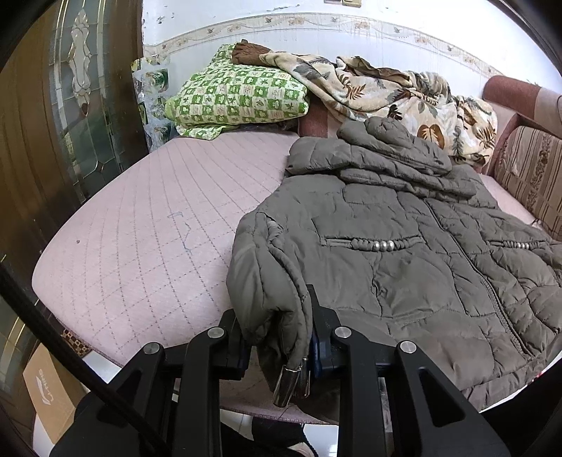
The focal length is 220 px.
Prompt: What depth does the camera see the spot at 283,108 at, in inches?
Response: 23.4 inches.

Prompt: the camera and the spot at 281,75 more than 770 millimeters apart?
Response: Nope.

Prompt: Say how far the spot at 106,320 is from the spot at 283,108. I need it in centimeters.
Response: 68.1 centimeters.

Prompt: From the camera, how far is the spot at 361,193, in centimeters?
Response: 31.2 centimeters.

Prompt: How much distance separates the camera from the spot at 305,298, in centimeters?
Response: 8.8 centimeters.

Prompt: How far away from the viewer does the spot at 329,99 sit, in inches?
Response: 23.0 inches.

